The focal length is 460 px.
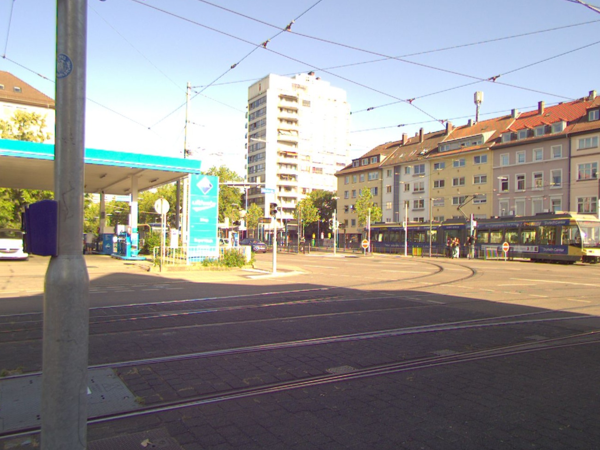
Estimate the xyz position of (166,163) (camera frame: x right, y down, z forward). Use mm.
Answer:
(-6858, -2998, 22966)

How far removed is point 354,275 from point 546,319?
27.4ft

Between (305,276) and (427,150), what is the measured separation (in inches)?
2502

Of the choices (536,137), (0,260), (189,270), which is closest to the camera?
(189,270)

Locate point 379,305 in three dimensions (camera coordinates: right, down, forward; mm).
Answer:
(1512, 1507, 8888)

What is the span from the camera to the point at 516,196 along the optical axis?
6270cm

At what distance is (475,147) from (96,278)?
6272cm

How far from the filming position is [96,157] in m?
21.0

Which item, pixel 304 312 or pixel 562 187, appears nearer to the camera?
pixel 304 312

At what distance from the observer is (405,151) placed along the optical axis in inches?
3148

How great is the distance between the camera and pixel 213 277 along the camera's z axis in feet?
51.2

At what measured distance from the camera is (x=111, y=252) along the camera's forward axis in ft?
85.5

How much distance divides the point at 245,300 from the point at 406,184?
7164 cm

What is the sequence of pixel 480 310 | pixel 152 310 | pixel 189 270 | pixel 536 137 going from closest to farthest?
pixel 152 310
pixel 480 310
pixel 189 270
pixel 536 137

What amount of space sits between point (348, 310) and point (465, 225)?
3691 cm

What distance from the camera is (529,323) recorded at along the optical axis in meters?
7.62

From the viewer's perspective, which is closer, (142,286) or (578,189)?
(142,286)

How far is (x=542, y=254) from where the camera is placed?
33230 mm

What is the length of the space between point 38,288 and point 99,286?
4.99 feet

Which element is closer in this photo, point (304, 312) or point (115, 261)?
point (304, 312)

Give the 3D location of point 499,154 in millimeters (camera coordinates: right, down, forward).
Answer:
(27257, -9299, 65055)

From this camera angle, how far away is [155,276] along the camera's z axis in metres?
15.0

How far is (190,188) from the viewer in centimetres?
1937
